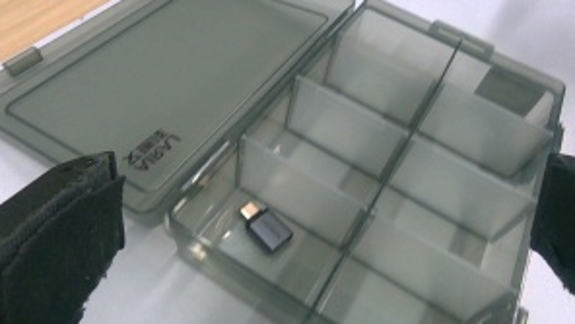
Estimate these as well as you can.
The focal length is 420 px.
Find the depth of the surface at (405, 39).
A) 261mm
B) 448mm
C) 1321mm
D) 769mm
A)

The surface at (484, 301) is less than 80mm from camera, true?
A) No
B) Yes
A)

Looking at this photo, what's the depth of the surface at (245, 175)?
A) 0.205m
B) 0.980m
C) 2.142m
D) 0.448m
A)

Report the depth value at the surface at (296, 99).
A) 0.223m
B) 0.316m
A)

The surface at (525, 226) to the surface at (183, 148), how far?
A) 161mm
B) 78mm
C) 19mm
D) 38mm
A)

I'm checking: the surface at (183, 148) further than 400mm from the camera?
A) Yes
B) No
B)

